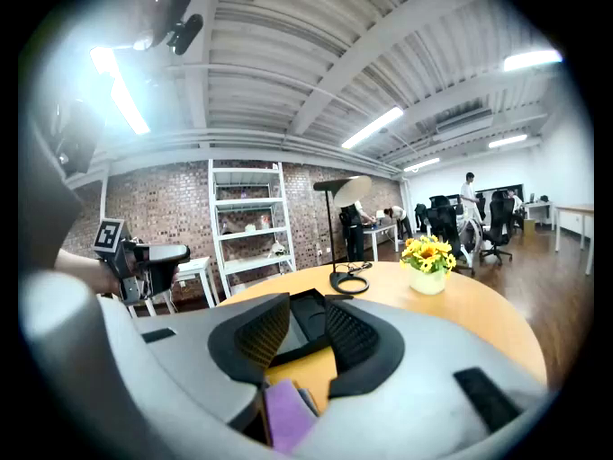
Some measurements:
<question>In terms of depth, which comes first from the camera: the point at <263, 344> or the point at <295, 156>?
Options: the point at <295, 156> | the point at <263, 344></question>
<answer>the point at <263, 344></answer>
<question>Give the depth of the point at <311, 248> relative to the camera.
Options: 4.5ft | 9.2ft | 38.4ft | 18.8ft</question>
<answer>9.2ft</answer>
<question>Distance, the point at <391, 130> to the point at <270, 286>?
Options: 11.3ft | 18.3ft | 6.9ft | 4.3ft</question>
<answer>11.3ft</answer>
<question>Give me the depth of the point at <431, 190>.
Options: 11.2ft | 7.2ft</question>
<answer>11.2ft</answer>
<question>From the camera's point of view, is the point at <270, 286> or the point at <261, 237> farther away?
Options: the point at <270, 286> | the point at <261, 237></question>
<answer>the point at <261, 237></answer>
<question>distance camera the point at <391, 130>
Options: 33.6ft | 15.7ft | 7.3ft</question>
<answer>7.3ft</answer>
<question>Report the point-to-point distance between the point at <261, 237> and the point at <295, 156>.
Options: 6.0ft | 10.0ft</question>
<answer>6.0ft</answer>
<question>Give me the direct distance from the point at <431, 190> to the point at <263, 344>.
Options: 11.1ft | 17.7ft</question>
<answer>17.7ft</answer>
